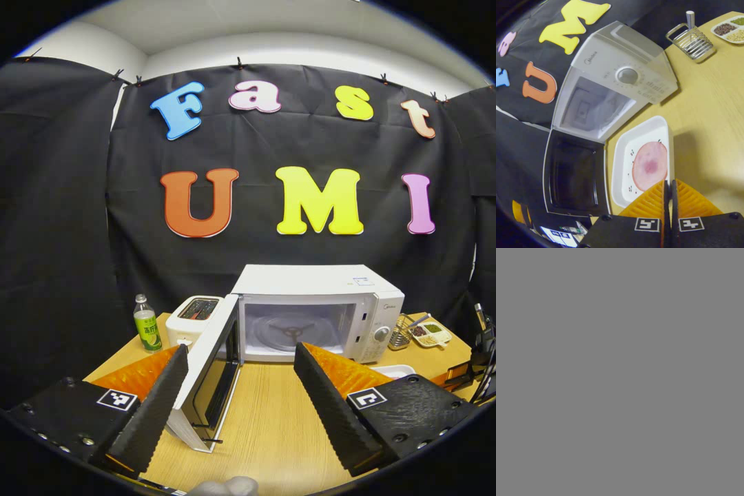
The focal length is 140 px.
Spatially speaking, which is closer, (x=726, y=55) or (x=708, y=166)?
(x=708, y=166)

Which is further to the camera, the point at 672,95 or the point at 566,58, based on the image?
the point at 566,58

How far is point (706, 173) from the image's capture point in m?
0.17

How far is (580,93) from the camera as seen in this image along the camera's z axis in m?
0.35

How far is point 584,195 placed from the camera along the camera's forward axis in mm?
384

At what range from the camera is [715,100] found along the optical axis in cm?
19.6

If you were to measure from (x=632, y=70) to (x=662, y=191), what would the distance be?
0.743ft

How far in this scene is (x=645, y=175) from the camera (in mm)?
193

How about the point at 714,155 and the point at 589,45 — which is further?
the point at 589,45

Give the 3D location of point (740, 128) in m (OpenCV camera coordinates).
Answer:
(0.175, 0.006, 0.140)

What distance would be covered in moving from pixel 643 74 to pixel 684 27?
0.46 m

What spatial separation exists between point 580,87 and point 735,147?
1.187ft

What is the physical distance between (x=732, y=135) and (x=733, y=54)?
0.687 feet

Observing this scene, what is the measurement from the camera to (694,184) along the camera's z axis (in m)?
0.17

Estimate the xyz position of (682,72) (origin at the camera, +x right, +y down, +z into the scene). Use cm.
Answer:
(15.4, -15.8, 30.4)

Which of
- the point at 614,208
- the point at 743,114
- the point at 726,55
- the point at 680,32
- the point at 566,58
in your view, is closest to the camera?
the point at 743,114

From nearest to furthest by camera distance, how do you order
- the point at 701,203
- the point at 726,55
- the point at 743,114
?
the point at 701,203
the point at 743,114
the point at 726,55

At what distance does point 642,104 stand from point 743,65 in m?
0.27

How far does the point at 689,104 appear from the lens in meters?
0.25

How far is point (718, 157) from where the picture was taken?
15.8 centimetres

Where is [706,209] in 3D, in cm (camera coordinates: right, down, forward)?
(5.8, 7.4, 6.6)

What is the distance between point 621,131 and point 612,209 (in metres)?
0.31

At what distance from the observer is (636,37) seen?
1.002 feet
